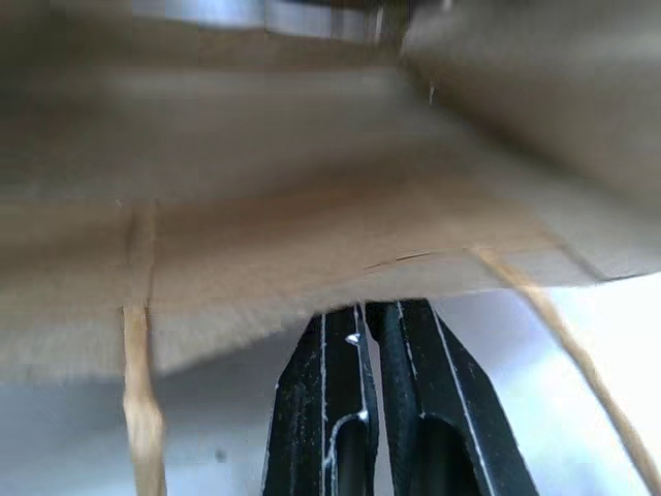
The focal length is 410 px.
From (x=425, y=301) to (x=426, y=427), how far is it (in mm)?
24

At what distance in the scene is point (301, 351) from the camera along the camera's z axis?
7.2 cm

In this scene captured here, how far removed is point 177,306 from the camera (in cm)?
7.9

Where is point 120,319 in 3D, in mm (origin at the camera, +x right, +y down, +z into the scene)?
(-39, 14, 77)

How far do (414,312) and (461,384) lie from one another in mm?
15

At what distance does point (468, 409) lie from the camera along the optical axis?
62 millimetres

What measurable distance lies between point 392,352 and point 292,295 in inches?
0.83

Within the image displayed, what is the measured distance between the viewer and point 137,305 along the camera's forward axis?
3.11 inches

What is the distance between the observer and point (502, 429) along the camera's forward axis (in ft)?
0.201

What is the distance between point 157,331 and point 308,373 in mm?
31

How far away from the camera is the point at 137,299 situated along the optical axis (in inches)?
3.16

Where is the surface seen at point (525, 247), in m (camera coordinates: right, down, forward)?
(0.050, 0.000, 0.101)

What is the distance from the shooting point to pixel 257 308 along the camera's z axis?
0.077 metres

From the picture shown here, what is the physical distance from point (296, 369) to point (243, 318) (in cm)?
1.6

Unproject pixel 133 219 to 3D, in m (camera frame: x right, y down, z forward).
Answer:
(-0.052, -0.008, 0.110)

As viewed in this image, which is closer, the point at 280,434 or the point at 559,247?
the point at 280,434

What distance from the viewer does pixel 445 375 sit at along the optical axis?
66 mm

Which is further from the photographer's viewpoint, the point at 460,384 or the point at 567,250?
the point at 567,250

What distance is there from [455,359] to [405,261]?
2.3cm

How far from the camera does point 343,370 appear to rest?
0.219ft
